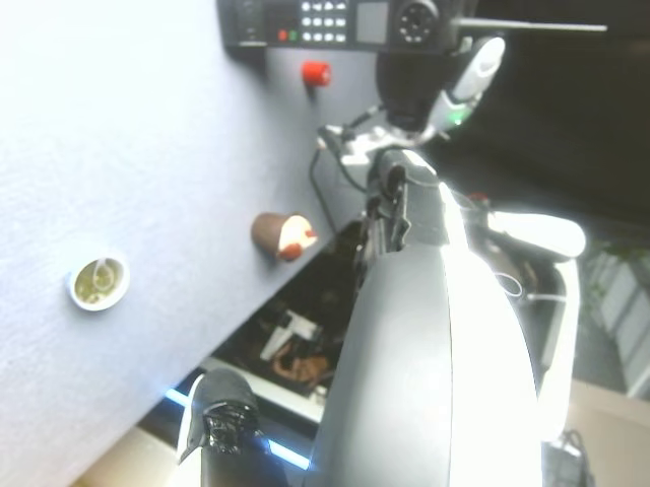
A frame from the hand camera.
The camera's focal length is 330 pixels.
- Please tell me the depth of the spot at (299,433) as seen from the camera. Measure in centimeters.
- Maybe 55.4 centimeters.
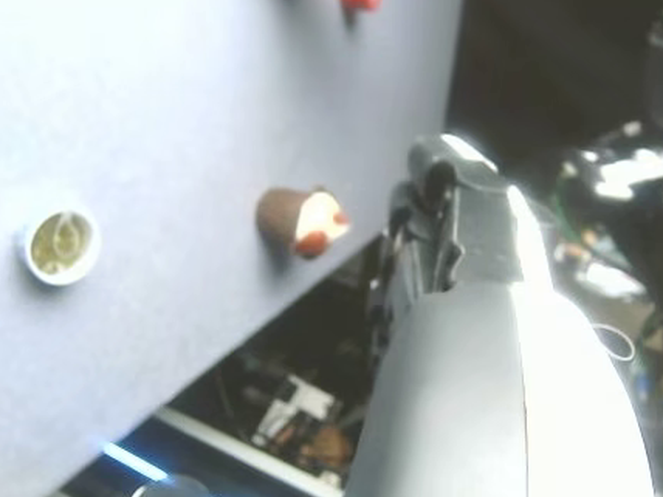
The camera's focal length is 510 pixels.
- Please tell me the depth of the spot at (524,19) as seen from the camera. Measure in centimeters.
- Maybe 67.9 centimeters.
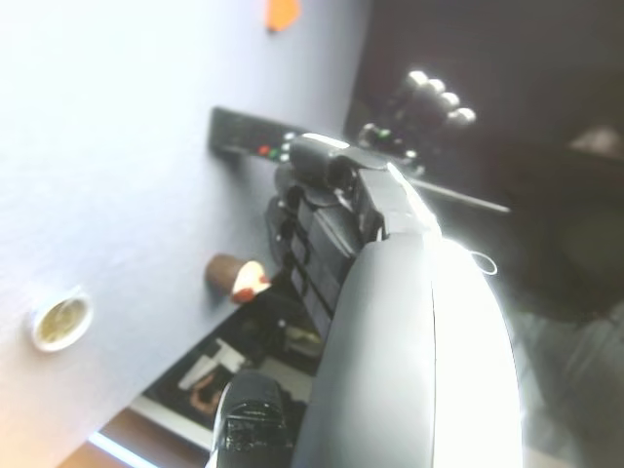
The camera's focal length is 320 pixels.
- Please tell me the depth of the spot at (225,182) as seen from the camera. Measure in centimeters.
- Maybe 36.5 centimeters.
